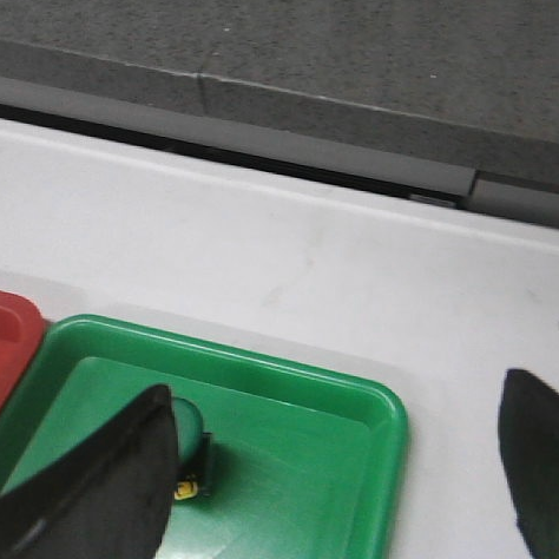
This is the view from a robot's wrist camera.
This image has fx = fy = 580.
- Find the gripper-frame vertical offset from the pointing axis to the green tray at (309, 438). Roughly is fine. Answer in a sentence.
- The green tray at (309, 438) is 17 centimeters down.
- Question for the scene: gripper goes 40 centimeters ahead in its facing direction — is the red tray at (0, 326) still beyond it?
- no
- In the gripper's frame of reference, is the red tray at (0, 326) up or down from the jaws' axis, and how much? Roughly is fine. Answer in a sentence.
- It's 11 centimeters down in the gripper's frame.
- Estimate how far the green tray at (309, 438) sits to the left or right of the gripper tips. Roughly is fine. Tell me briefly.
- Should be 2 centimeters to the left.
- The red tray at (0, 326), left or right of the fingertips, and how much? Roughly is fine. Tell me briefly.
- About 23 centimeters to the left.
